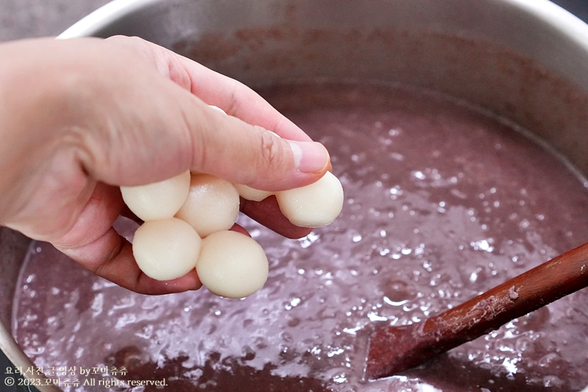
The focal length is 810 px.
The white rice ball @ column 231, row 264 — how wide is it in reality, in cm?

About 2.4 cm across.

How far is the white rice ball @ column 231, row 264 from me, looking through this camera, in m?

Around 0.272 m.

